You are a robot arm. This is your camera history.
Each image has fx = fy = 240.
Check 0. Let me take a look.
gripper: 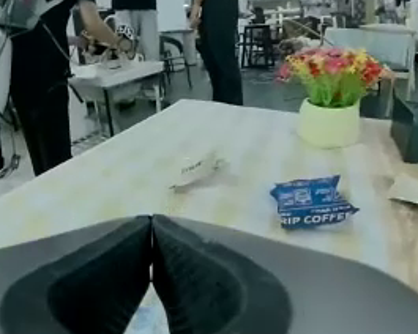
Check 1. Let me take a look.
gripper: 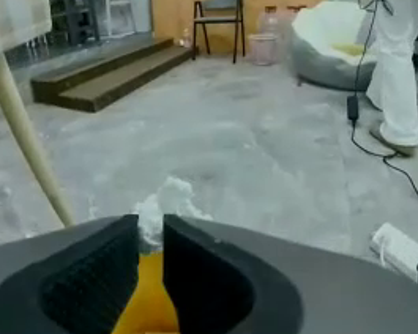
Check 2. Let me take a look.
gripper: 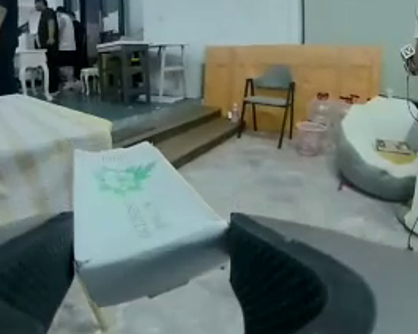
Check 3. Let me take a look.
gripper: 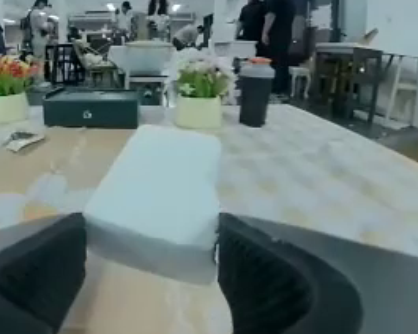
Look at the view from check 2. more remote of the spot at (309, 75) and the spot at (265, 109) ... The spot at (265, 109)
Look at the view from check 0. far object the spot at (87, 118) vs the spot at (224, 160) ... The spot at (87, 118)
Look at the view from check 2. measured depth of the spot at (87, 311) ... 77.7 centimetres
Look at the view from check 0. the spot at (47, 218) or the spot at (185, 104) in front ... The spot at (47, 218)
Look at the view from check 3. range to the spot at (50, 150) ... 39.1 centimetres
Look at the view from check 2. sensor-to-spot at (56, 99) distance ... 282.4 centimetres
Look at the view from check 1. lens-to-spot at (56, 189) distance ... 50.6 centimetres
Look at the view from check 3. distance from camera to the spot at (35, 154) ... 36.5 centimetres
